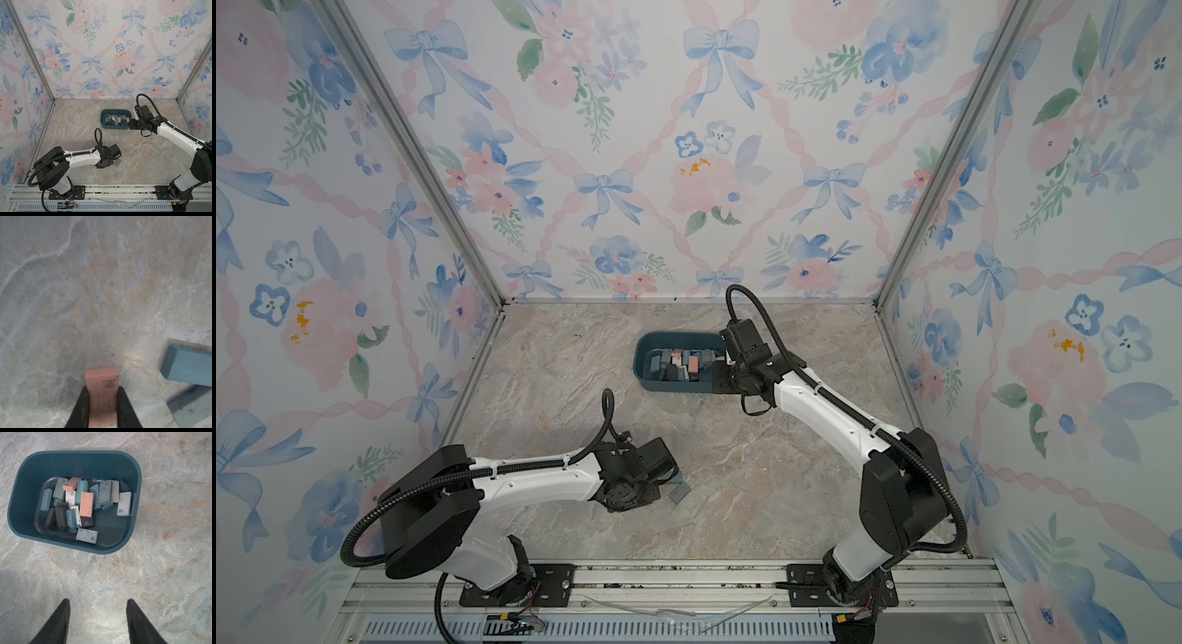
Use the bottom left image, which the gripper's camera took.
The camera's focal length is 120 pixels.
left or right to line up w/ the storage box at x=25, y=505?
Left
wrist camera vertical offset from the tool axis to the storage box at x=25, y=505
[m]
Up by 0.029 meters
